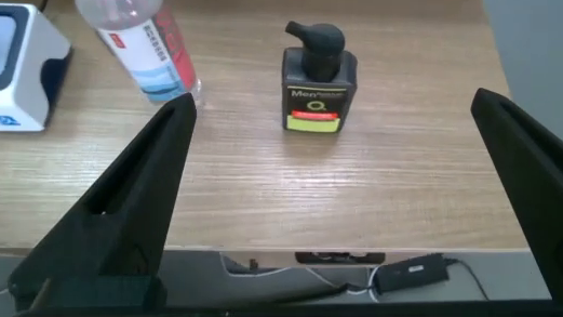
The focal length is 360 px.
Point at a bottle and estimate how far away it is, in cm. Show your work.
Pixel: (319, 66)
Edges: (282, 76), (356, 79)
Size in the image = sqrt((356 - 282)^2 + (79 - 76)^2) = 74 px
Real size ≈ 6.0 cm
Depth = focal length * real size / size in the image = 360 * 6.0 / 74 = 29.2 cm
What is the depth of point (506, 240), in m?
0.349
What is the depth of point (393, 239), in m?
0.343
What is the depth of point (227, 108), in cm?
38.5
